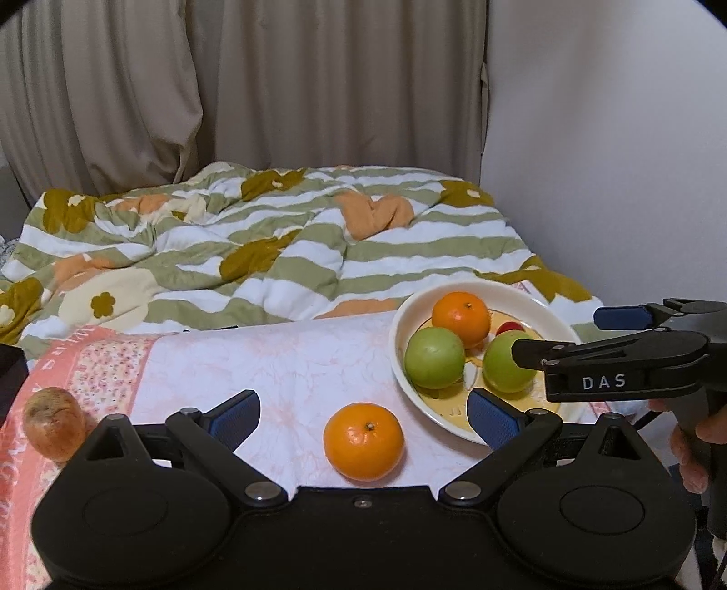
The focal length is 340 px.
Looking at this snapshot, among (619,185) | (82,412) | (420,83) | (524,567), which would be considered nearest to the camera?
(524,567)

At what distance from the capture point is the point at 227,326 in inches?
21.50

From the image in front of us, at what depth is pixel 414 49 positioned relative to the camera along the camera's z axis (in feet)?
3.306

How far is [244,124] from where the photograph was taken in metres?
1.118

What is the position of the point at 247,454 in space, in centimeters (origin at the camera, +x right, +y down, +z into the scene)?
(-9.4, 11.1, 24.8)

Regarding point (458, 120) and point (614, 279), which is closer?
point (614, 279)

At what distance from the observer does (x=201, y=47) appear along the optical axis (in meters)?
0.833

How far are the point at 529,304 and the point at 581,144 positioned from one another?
2.263 ft

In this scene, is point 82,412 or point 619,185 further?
point 619,185

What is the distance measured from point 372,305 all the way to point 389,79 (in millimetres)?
1021

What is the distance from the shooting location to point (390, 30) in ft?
3.025

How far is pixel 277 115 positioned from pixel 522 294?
47.89 inches

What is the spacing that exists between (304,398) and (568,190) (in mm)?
911

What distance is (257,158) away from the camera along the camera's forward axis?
1.252 meters

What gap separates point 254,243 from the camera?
76.1cm

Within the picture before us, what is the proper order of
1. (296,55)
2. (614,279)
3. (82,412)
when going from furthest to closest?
(296,55)
(614,279)
(82,412)

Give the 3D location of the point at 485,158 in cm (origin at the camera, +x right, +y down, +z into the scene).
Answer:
(48.3, -63.6, 120.1)

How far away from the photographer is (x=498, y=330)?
32.1cm

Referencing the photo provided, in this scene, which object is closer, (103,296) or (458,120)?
(103,296)

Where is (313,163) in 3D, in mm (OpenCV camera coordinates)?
(-214, -639, 1306)

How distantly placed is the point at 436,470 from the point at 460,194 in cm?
96.6

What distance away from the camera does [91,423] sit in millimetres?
245

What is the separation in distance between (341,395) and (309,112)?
123.5 centimetres
